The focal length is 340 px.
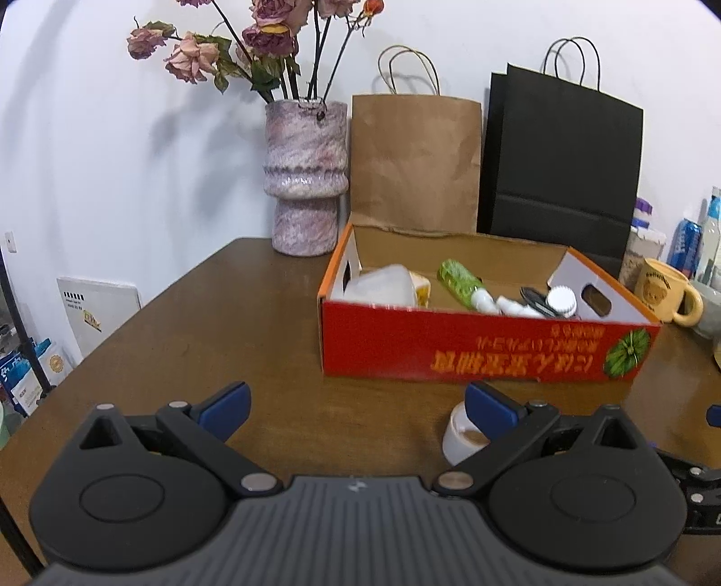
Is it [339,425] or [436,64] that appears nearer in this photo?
[339,425]

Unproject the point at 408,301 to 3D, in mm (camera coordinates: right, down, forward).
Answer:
(42, 1, 285)

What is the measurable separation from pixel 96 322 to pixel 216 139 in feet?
2.321

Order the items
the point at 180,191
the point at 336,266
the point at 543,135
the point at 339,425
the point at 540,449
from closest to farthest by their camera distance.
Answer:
the point at 540,449
the point at 339,425
the point at 336,266
the point at 543,135
the point at 180,191

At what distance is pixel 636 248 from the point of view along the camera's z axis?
16.78 inches

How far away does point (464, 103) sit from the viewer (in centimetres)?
43.2

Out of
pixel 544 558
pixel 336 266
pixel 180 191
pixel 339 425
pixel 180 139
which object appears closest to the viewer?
pixel 544 558

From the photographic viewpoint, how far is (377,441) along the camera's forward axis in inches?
8.40

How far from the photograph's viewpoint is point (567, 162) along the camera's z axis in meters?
0.395

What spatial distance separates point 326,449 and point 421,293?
0.196 meters

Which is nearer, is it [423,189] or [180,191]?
[423,189]

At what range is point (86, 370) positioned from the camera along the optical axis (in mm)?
242

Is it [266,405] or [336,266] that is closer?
[266,405]

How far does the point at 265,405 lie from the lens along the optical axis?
23.8cm

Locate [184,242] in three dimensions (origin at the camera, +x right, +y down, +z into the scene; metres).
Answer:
(-0.383, -0.129, 0.665)

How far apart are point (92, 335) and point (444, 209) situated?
109.7cm

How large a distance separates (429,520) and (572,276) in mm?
461

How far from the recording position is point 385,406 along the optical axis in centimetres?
24.4

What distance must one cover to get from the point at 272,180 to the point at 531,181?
1.241 feet

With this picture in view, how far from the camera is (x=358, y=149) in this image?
49.8cm

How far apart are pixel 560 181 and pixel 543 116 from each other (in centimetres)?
9.9

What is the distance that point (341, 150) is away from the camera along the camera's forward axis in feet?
1.537

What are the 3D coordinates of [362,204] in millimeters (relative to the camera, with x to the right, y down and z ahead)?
(5, -155, 529)
